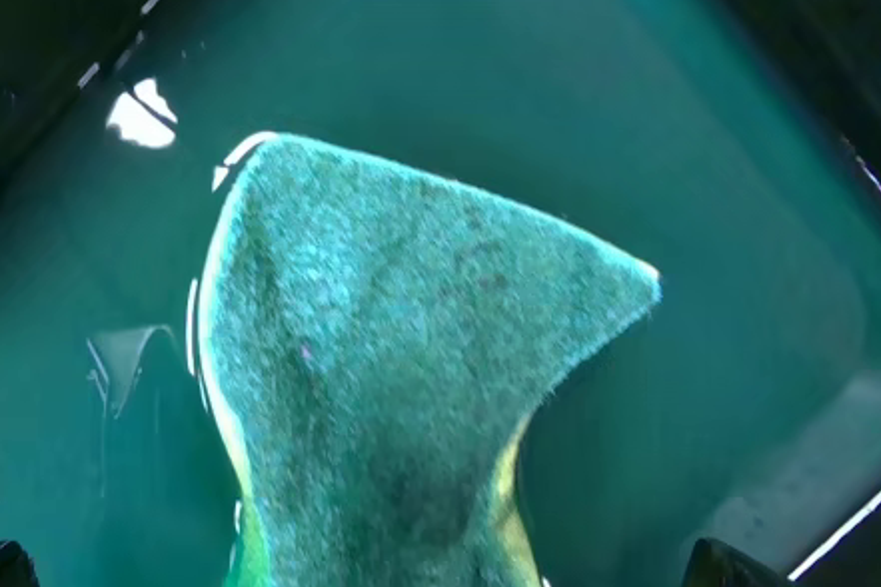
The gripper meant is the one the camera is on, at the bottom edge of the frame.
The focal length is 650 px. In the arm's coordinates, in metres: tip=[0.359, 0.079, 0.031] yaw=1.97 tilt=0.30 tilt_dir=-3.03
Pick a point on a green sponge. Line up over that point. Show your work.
Green sponge: at (410, 302)
Where the gripper would land: (339, 477)
Gap right in the picture ≈ 0.010 m
Gap up in the picture ≈ 0.039 m
Picture right, in the arm's axes = (cos(yaw), sin(yaw)) = (cos(1.97), sin(1.97)) = (-0.389, 0.921)
Picture up, in the arm's axes = (-sin(yaw), cos(yaw)) = (-0.921, -0.389)
Move = gap right · picture right + gap up · picture up = 0.010 · (-0.389, 0.921) + 0.039 · (-0.921, -0.389) = (-0.040, -0.006) m
Target = tip + move = (0.359, 0.079) + (-0.040, -0.006) = (0.319, 0.073) m
Length of the move = √((-0.040)² + (-0.006)²) = 0.040 m
Already lined up (within 0.02 m)? 0.040 ≥ 0.02, so no
